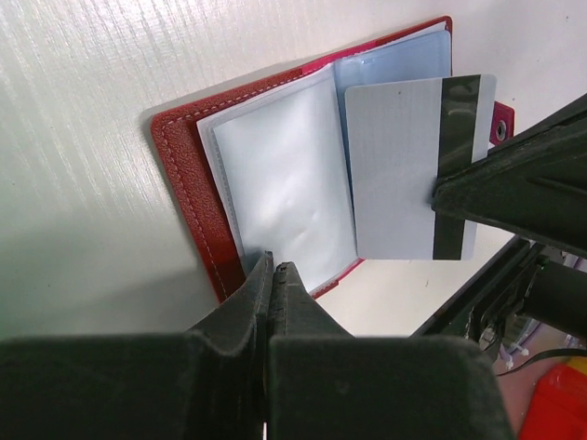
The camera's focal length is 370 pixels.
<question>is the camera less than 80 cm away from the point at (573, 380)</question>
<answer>Yes.</answer>
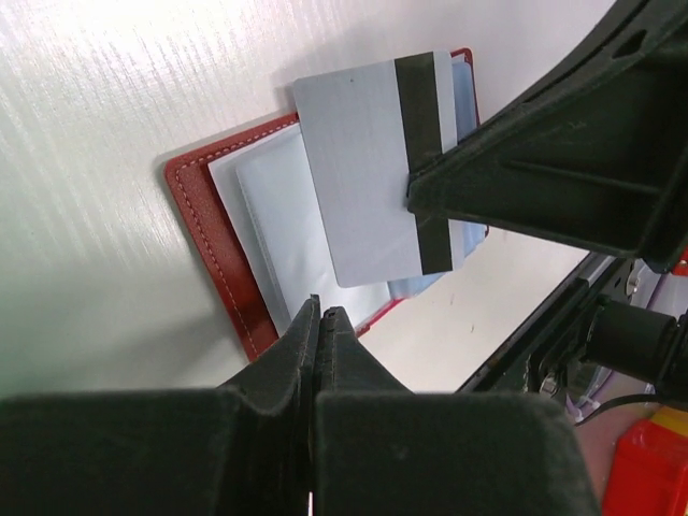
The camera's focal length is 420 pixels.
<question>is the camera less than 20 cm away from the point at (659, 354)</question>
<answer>No.</answer>
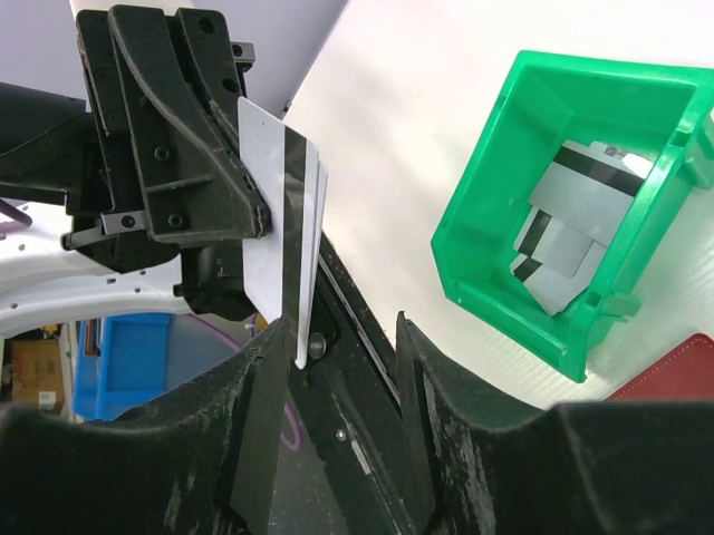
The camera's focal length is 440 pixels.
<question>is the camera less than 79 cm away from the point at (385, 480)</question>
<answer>Yes.</answer>
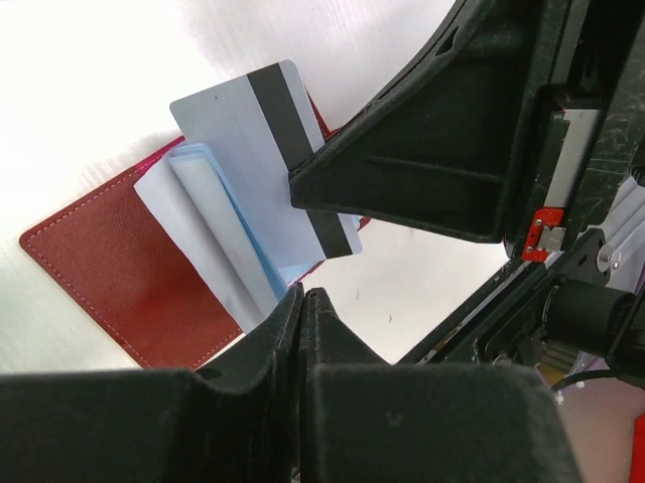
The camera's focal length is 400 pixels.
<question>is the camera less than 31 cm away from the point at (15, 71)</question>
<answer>Yes.</answer>
